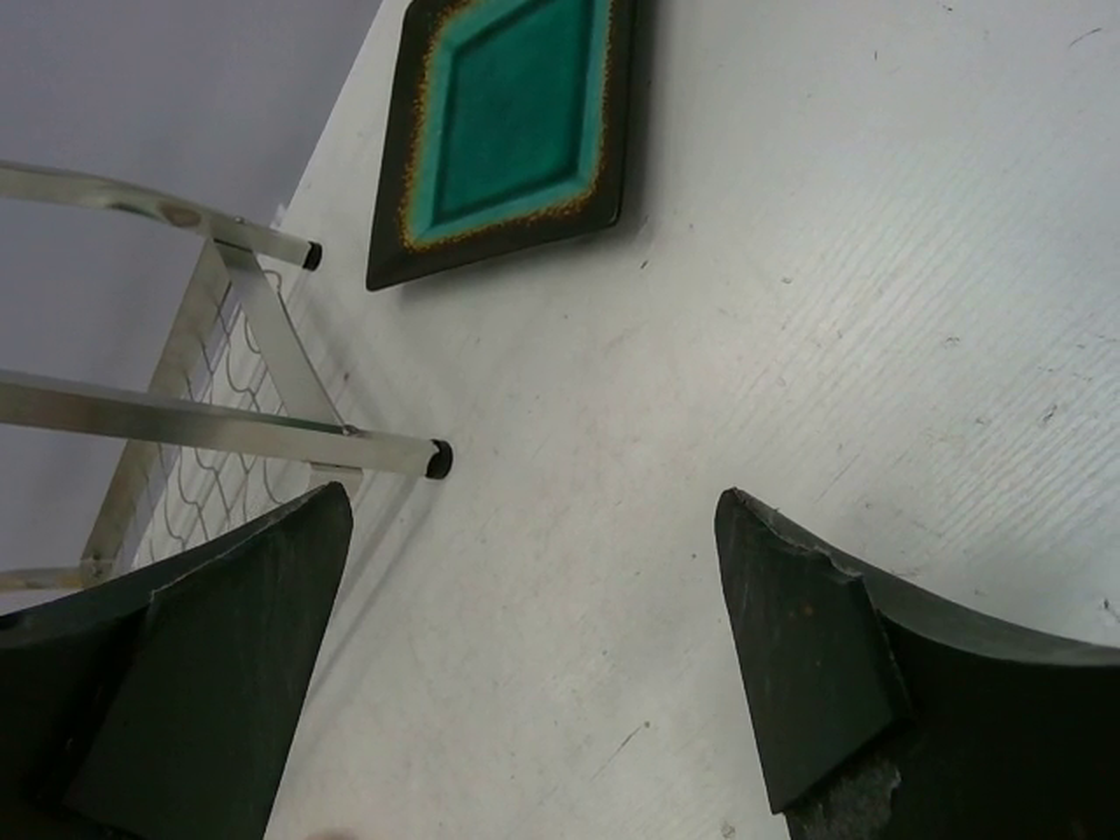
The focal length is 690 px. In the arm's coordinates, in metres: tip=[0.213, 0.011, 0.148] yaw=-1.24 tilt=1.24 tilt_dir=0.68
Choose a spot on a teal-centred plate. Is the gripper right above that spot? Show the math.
Teal-centred plate: pixel (508, 112)
Where the gripper would land: (813, 534)
Offset right in the image ≈ -0.156 m
Offset up in the image ≈ 0.244 m
Image right, in the arm's axes = (cos(yaw), sin(yaw)) = (cos(-1.24), sin(-1.24)) = (0.325, -0.946)
Image up, in the arm's axes = (-sin(yaw), cos(yaw)) = (0.946, 0.325)
Move = offset right × image right + offset up × image up = -0.156 × (0.325, -0.946) + 0.244 × (0.946, 0.325) = (0.180, 0.227) m
Goal = tip + move = (0.213, 0.011) + (0.180, 0.227) = (0.393, 0.238) m
Length of the move = √(0.180² + 0.227²) = 0.290 m
Lined up (within 0.02 m)? 0.290 ≥ 0.02, so no
